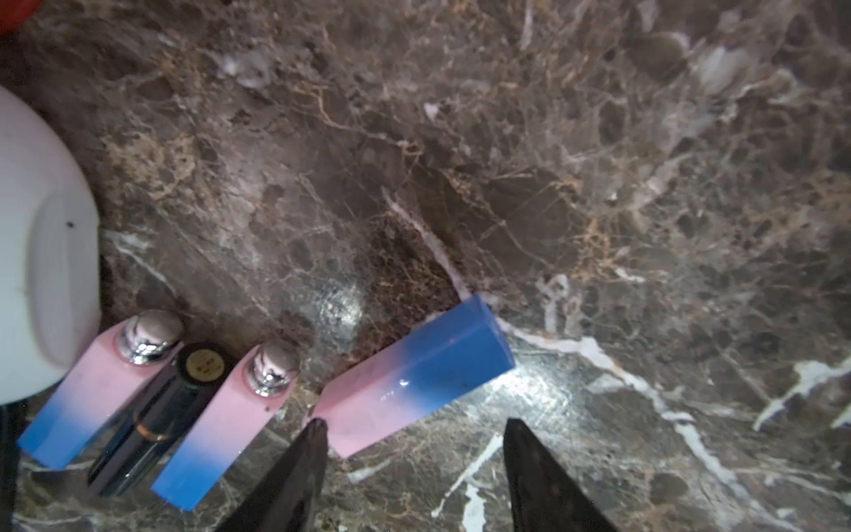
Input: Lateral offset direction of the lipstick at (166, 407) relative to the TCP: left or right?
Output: left
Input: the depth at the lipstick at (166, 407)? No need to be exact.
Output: ~10 centimeters
